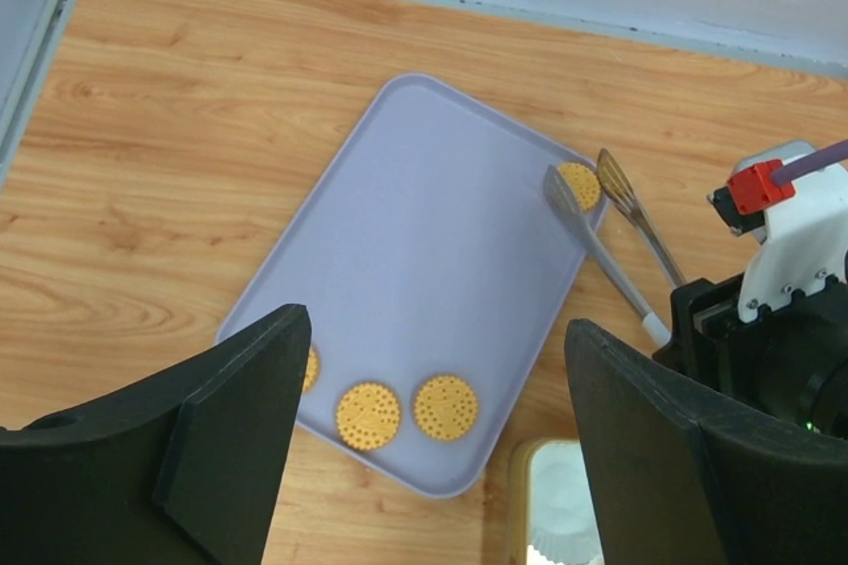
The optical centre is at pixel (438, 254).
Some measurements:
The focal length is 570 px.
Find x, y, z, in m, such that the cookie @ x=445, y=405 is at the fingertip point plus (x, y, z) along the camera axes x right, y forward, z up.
[0.006, 0.276, -0.095]
